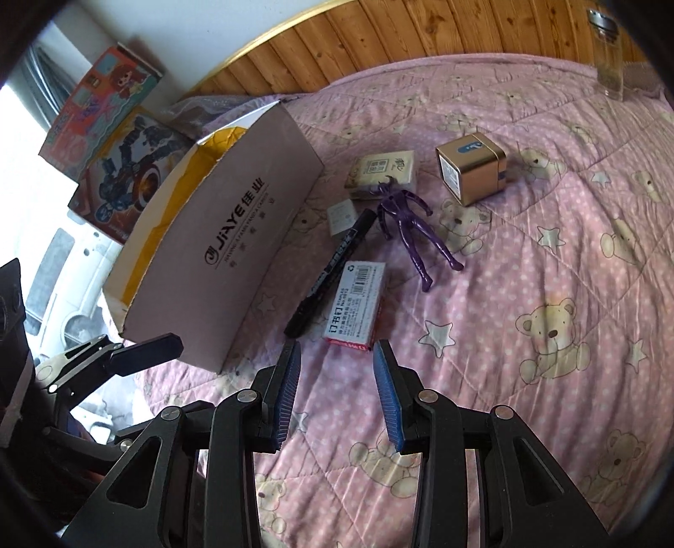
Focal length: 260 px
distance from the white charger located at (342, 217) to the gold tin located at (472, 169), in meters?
I'd say 0.129 m.
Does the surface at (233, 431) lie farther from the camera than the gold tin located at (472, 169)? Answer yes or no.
no
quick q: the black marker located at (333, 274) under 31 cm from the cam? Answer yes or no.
yes
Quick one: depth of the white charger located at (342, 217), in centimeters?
I'd say 24.7 cm.
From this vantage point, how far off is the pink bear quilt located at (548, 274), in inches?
5.8 in from the camera.
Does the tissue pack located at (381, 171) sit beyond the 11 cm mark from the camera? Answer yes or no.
yes
